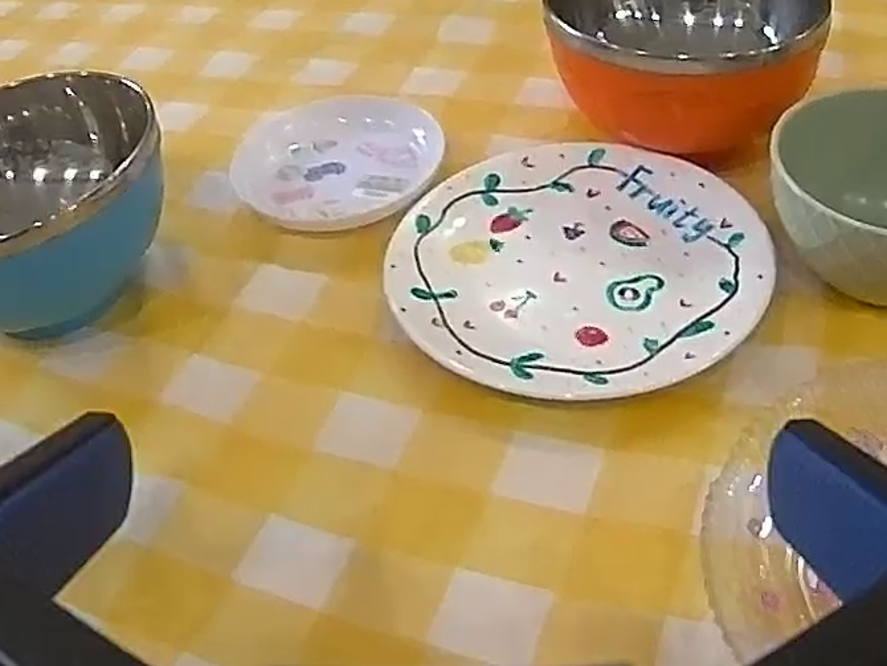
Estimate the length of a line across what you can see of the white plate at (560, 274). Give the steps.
True size ~ 14.3 cm
Edges: (383, 272), (775, 272)
Size in pixels = 775 - 383 = 392 px
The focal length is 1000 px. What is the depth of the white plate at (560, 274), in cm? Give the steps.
Depth = focal length * true size / size in pixels = 1000 * 14.3 / 392 = 36.5 cm
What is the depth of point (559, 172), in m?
0.413
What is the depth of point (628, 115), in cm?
39.6
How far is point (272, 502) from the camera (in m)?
0.300
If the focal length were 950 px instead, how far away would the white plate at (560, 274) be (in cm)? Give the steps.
Depth = focal length * true size / size in pixels = 950 * 14.3 / 392 = 34.7 cm
